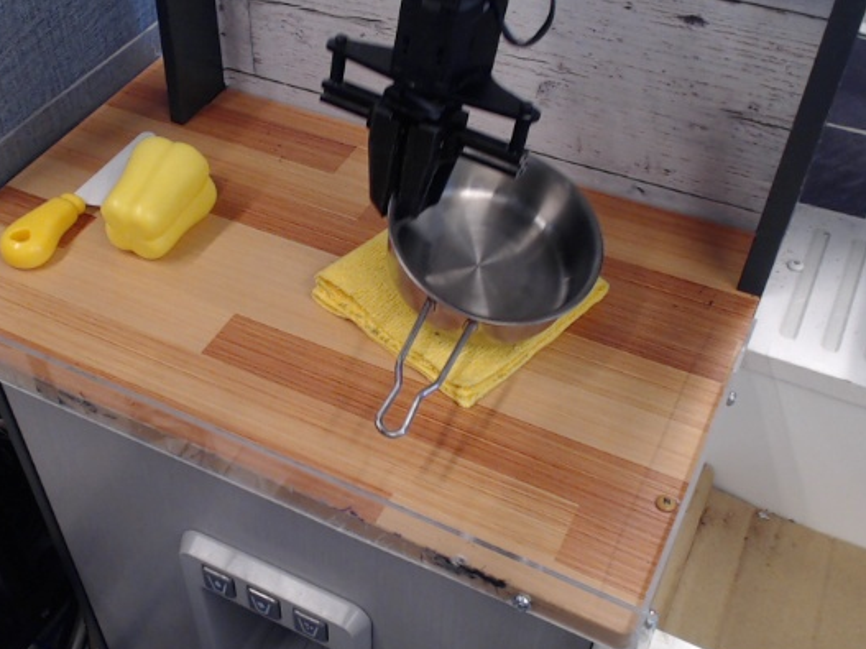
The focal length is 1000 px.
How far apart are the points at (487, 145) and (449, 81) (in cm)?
3.1
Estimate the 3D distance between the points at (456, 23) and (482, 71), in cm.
4.2
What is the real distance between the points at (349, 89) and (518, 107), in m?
0.08
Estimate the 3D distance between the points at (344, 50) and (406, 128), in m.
0.04
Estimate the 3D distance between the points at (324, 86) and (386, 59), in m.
0.04
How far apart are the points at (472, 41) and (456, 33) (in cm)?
1.7
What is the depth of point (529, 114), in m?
0.41
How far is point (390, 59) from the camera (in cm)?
43.5
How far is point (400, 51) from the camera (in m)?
0.42
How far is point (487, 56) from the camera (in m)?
0.44
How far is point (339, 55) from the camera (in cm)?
44.6
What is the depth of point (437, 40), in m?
0.41
